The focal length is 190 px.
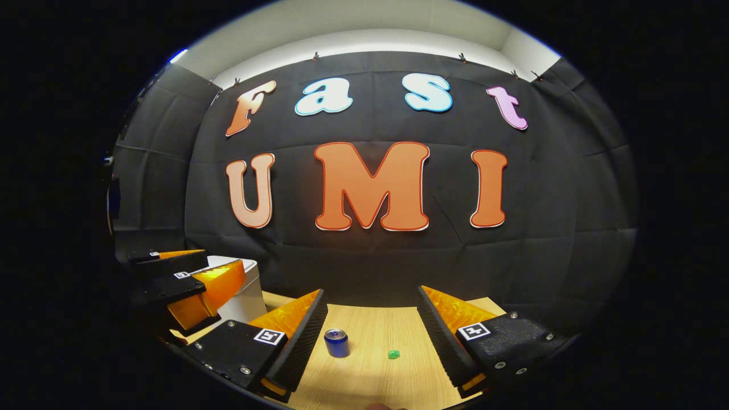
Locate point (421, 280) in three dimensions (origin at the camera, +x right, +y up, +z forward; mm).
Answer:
(215, -298, 617)

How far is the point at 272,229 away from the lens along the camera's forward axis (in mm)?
637

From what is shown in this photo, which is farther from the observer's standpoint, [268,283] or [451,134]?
[268,283]

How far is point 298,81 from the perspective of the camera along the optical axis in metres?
0.583

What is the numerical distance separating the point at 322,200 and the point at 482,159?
606mm

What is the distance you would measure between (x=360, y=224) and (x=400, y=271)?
0.801ft

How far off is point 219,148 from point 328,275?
0.798 metres

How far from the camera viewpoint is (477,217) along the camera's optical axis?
57.2cm

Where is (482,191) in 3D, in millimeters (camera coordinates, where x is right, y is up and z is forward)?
(431, 78, 560)

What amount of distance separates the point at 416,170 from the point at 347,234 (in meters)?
0.339

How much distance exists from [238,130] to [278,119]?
0.660ft

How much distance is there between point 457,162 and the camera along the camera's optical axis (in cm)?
56.1

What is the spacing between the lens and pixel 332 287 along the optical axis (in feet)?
2.143

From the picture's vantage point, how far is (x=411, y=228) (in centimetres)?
59.3

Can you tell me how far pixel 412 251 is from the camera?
60.6cm

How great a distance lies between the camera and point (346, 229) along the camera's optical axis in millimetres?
618

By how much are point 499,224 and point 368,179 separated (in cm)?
53.7

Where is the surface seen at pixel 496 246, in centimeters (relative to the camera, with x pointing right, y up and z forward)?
(53.1, -16.3, 57.7)

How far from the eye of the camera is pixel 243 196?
23.97 inches
